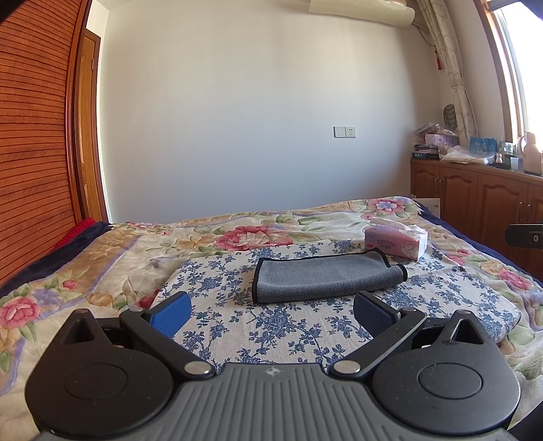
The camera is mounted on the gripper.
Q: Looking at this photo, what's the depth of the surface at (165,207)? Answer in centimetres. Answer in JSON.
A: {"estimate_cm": 178.4}
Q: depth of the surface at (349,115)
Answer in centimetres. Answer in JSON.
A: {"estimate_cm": 167.0}
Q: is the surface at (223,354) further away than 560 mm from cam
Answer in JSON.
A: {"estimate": false}
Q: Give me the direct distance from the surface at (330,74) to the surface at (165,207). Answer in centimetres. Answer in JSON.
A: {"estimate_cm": 159.6}
